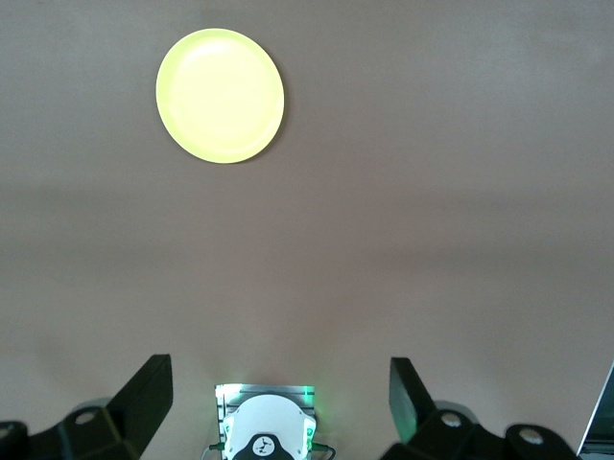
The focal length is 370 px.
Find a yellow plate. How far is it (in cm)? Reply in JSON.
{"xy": [218, 85], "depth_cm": 54.5}
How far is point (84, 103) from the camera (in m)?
0.557
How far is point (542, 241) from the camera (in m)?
0.629
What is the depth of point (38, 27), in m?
0.524
